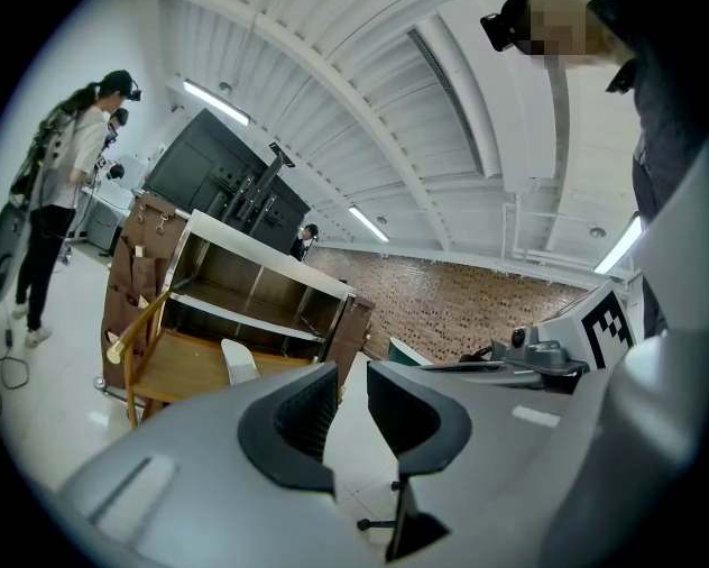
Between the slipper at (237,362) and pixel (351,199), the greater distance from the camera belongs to pixel (351,199).
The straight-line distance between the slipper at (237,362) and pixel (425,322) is 3.32 m.
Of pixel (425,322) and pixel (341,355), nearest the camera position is pixel (341,355).
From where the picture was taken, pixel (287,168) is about 3.06 m away.
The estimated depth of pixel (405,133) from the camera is 1.55 m.
